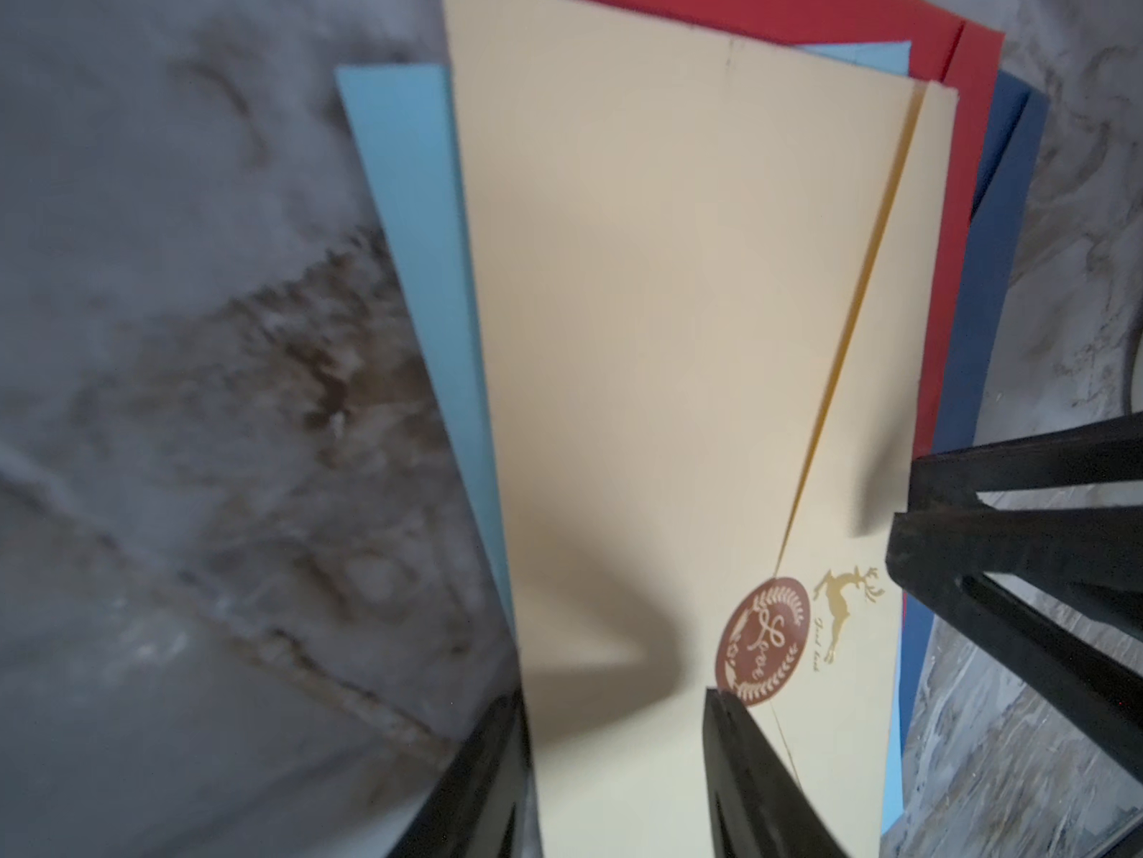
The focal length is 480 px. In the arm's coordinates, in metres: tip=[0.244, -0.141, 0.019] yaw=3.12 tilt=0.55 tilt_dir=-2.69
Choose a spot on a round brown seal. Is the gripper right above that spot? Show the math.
Round brown seal: pixel (764, 640)
Going straight down, the gripper lands at: (618, 714)
Gap right in the picture ≈ 0.033 m
Gap up in the picture ≈ 0.008 m
Picture right, in the arm's axes = (cos(yaw), sin(yaw)) = (cos(3.12), sin(3.12)) = (-1.000, 0.022)
Picture up, in the arm's axes = (-sin(yaw), cos(yaw)) = (-0.022, -1.000)
Move = gap right × picture right + gap up × picture up = 0.033 × (-1.000, 0.022) + 0.008 × (-0.022, -1.000) = (-0.033, -0.007) m
New position = tip + move = (0.244, -0.141) + (-0.033, -0.007) = (0.211, -0.148) m
Distance to move = √((-0.033)² + (-0.007)²) = 0.034 m
Lined up (within 0.02 m)? 0.034 ≥ 0.02, so no
